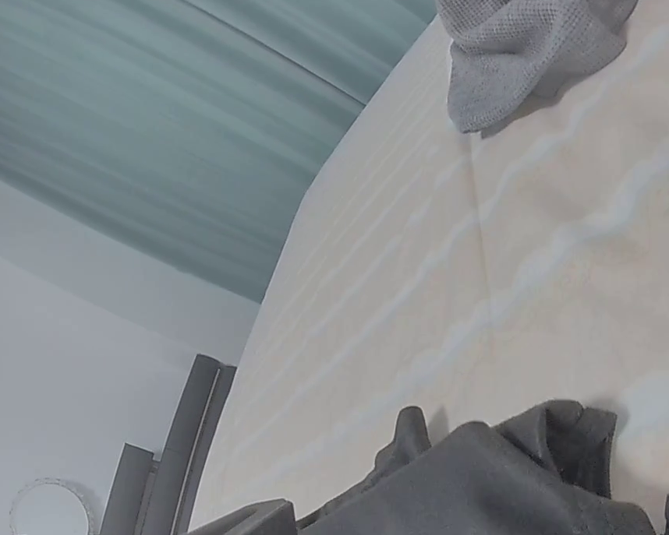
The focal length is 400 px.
Operator: How far is point (x=136, y=184) located from point (x=422, y=304)? (in feet) A rough figure will do. Don't use digits.
Robot: eight feet
Operator: Please tell me the depth of point (x=168, y=522) as seen from the camera. (in feet) A rough figure will do. Don't use digits.
Robot: six feet
Operator: Which sits closer to the camera, point (x=422, y=304) or point (x=380, y=60), in this frame?
Robot: point (x=422, y=304)
Operator: Pick the farther one: point (x=146, y=288) or point (x=603, y=55).
Robot: point (x=146, y=288)
Operator: Work out how far point (x=136, y=184) is from the camera's viewpoint. (in feet) A rough figure will do. Don't use digits.
Robot: seven feet
